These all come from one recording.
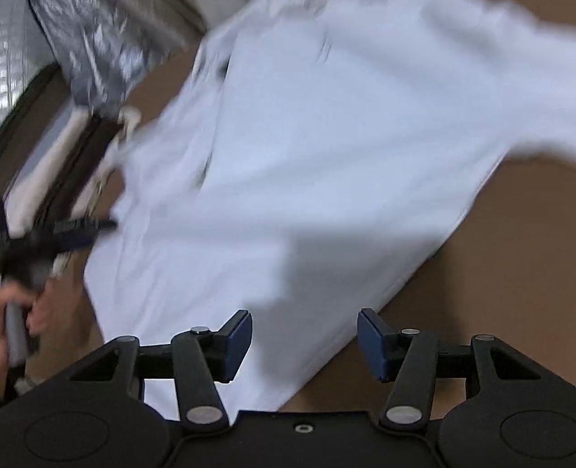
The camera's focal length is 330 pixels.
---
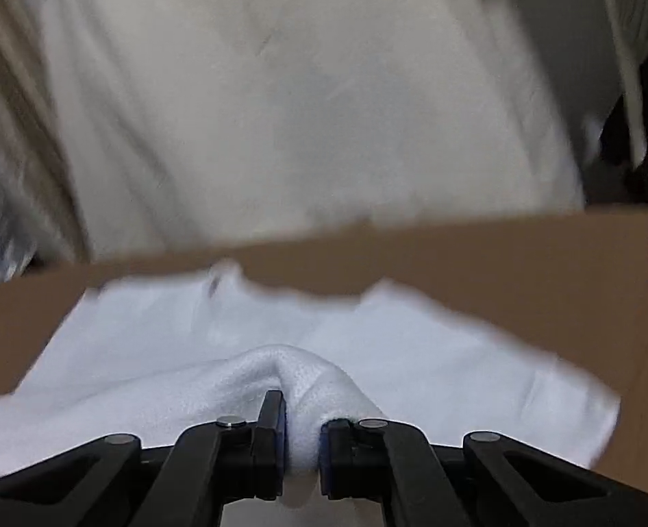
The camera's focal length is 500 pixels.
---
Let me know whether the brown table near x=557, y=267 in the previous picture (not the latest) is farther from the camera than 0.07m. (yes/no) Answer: Yes.
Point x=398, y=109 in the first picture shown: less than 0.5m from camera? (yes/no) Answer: Yes.
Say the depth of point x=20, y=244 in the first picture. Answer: 0.264m.
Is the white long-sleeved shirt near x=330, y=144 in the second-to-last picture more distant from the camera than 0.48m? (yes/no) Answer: No.
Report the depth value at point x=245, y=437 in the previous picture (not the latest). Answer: 0.053m.
